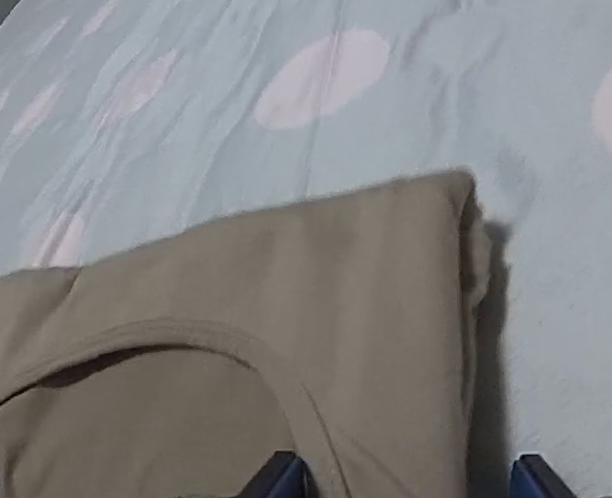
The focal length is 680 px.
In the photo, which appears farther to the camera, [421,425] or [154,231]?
[154,231]

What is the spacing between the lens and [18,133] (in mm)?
578

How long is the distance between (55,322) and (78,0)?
68.2 cm

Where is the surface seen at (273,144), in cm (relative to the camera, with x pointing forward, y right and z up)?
(31.4, -1.5, 4.8)

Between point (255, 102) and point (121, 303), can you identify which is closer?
point (121, 303)

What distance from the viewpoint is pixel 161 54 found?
0.48 metres

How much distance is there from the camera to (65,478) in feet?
0.67

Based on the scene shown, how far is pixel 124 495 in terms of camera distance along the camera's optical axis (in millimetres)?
185

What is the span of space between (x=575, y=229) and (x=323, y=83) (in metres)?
0.17

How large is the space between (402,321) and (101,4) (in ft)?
2.17

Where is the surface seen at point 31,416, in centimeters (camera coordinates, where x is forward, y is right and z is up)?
(24.2, -10.6, -6.1)

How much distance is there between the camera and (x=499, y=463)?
165 mm

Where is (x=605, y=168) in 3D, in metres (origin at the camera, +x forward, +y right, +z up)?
(0.203, 0.094, 0.027)

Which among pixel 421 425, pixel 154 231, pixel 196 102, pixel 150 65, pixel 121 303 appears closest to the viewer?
pixel 421 425

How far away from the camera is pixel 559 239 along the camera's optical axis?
0.647 ft

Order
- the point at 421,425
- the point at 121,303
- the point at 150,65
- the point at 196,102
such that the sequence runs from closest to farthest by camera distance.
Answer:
1. the point at 421,425
2. the point at 121,303
3. the point at 196,102
4. the point at 150,65

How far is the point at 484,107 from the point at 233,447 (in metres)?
0.16

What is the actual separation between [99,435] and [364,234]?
0.338 ft

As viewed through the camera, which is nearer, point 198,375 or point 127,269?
point 198,375

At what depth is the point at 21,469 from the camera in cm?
23.3

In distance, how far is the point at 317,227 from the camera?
0.688 ft

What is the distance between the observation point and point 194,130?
36.8 cm
